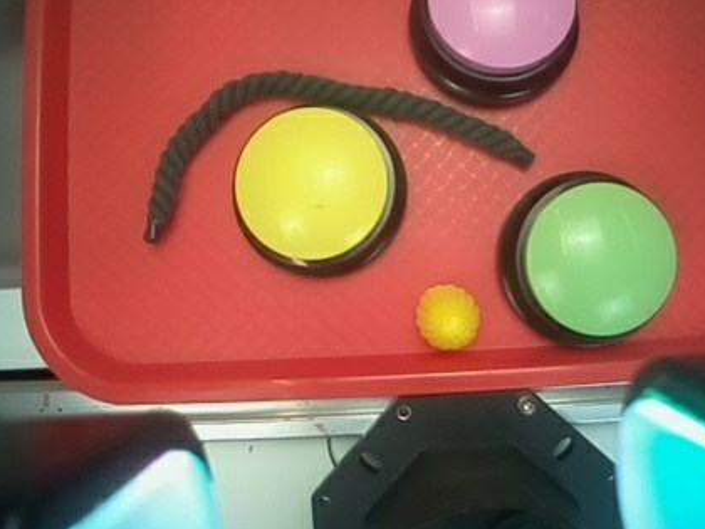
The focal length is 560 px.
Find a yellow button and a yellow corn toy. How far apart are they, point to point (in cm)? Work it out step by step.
Yellow button: at (318, 185), depth ≈ 25.1 cm
Yellow corn toy: at (449, 314), depth ≈ 26.0 cm
Gap across the image ≈ 8.4 cm
Depth gap = 26.0 − 25.1 = 0.9 cm
Distance = √(gap across the image² + depth gap²) = √(8.4² + 0.9²) = 8.4 cm
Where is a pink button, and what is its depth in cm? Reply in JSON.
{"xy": [502, 7], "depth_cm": 26.2}
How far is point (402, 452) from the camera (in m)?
0.255
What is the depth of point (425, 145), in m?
0.288
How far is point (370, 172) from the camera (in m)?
0.254
